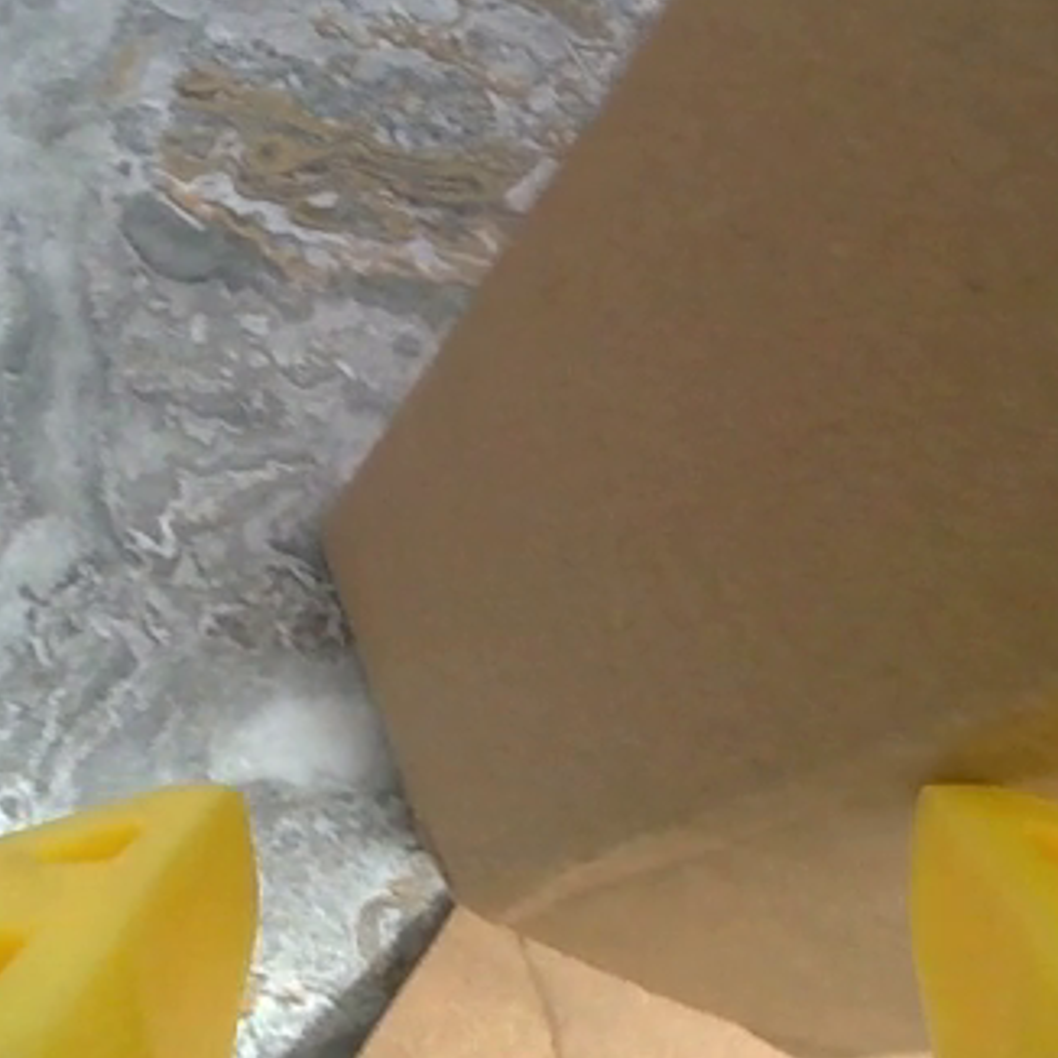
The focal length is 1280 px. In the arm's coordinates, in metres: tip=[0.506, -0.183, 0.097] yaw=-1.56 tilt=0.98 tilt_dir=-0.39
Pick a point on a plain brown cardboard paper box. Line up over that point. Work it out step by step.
Plain brown cardboard paper box: at (1049, 277)
Where the gripper would land: (260, 895)
Gap right in the picture ≈ 0.006 m
Gap up in the picture ≈ 0.029 m
Picture right, in the arm's axes = (cos(yaw), sin(yaw)) = (cos(-1.56), sin(-1.56)) = (0.011, -1.000)
Picture up, in the arm's axes = (-sin(yaw), cos(yaw)) = (1.000, 0.011)
Move = gap right × picture right + gap up × picture up = 0.006 × (0.011, -1.000) + 0.029 × (1.000, 0.011) = (0.029, -0.006) m
Goal = tip + move = (0.506, -0.183) + (0.029, -0.006) = (0.535, -0.189) m
Distance to move = √(0.029² + (-0.006)²) = 0.030 m
Lined up before the move (within 0.02 m)? 0.030 ≥ 0.02, so no
